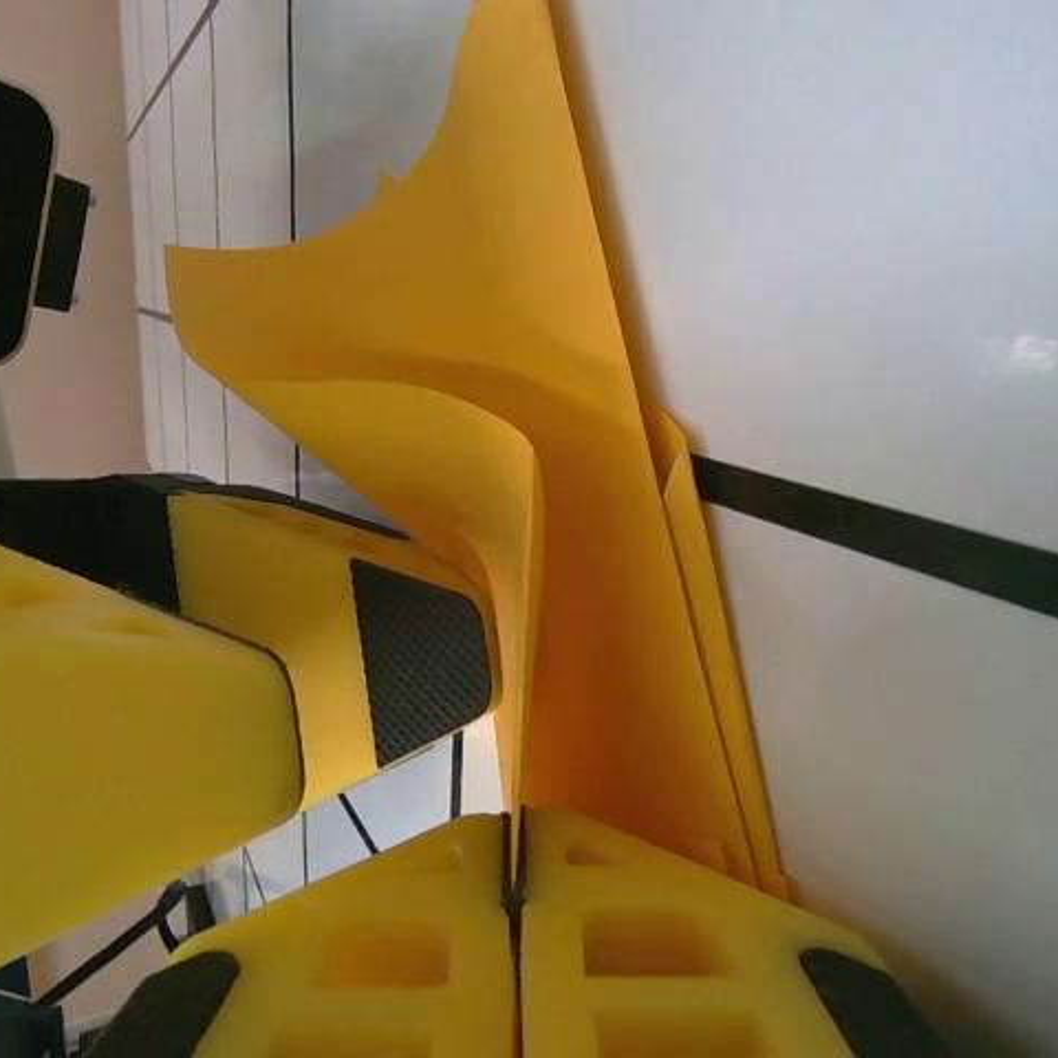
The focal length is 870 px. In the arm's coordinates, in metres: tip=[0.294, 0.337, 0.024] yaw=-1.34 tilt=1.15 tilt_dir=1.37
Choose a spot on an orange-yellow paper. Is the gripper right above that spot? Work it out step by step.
Orange-yellow paper: at (461, 296)
Going straight down, the gripper lands at: (620, 835)
Offset right in the image ≈ -0.024 m
Offset up in the image ≈ 0.064 m
Image right, in the arm's axes = (cos(yaw), sin(yaw)) = (cos(-1.34), sin(-1.34)) = (0.229, -0.973)
Image up, in the arm's axes = (-sin(yaw), cos(yaw)) = (0.973, 0.229)
Move = offset right × image right + offset up × image up = -0.024 × (0.229, -0.973) + 0.064 × (0.973, 0.229) = (0.057, 0.038) m
Goal = tip + move = (0.294, 0.337) + (0.057, 0.038) = (0.351, 0.375) m
Distance to move = √(0.057² + 0.038²) = 0.069 m
Lined up (within 0.02 m)? 0.069 ≥ 0.02, so no
